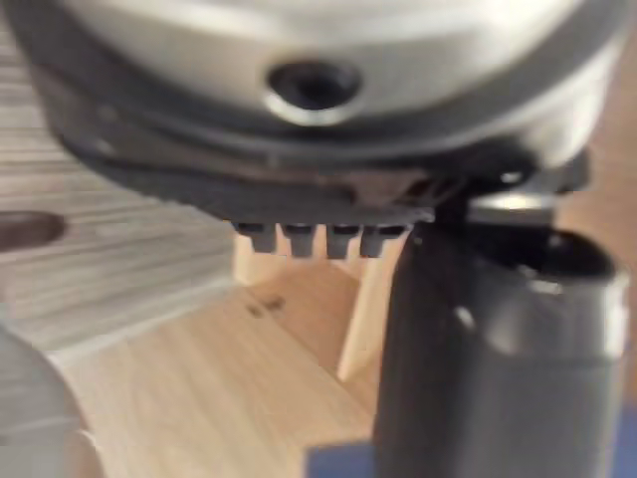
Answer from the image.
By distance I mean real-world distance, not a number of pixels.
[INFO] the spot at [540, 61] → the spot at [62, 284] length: 84.9 cm
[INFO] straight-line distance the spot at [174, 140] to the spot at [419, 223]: 4.5 cm
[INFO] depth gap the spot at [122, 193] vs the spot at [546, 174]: 58.7 cm
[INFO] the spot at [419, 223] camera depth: 6.0 cm
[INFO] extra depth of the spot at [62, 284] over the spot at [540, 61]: 59.0 cm
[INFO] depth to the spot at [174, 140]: 4.4 cm
